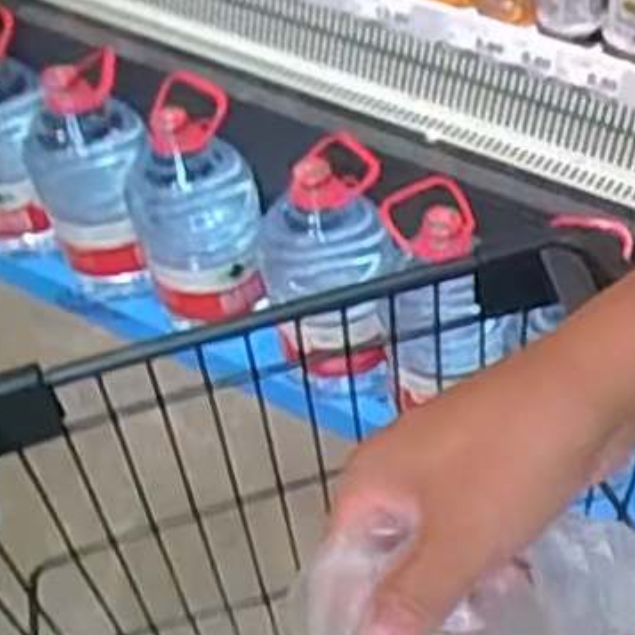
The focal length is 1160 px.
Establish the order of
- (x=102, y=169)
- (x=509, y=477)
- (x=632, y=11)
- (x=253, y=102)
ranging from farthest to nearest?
(x=102, y=169) > (x=253, y=102) > (x=632, y=11) > (x=509, y=477)

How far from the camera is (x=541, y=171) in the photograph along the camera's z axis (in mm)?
1285

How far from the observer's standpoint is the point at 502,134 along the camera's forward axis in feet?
4.263

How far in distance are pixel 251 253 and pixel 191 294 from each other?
8.8 centimetres

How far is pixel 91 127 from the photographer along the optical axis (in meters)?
1.524

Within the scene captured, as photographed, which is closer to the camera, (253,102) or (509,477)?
(509,477)

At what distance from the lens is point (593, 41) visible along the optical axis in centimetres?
124.9

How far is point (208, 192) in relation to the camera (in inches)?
57.57

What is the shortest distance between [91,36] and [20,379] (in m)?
1.035

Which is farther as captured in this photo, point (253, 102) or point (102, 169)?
point (102, 169)

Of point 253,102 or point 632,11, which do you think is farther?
point 253,102

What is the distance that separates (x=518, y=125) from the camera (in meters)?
1.289

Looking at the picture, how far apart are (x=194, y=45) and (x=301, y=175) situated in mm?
408

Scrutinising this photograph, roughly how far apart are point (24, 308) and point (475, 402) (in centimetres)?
132.4

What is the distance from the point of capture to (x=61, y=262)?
1586 mm

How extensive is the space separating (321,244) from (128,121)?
30.7 cm

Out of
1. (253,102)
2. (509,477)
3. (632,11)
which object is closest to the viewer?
(509,477)

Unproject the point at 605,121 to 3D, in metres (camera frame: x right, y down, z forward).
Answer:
(0.308, -0.208, 1.240)

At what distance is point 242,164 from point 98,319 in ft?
0.968

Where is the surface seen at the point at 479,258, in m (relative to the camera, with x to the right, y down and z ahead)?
(0.081, -0.029, 0.577)

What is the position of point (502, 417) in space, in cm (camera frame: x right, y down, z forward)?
(6.0, 3.2, 37.4)

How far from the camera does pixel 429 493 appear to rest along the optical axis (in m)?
0.385

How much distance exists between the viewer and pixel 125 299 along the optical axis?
1.545m
